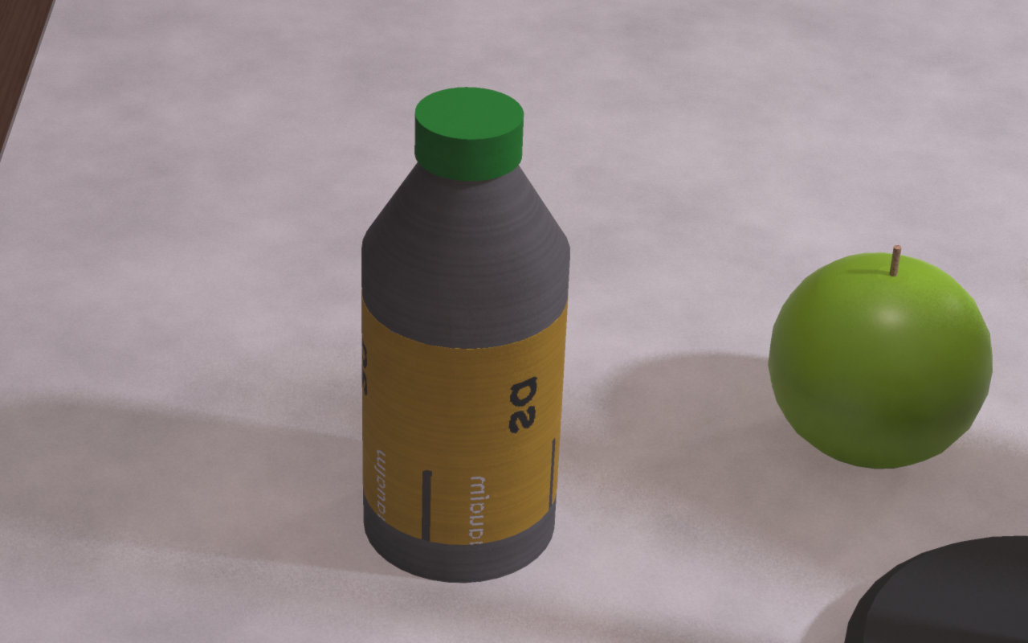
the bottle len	0.15 metres
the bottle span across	0.06 metres
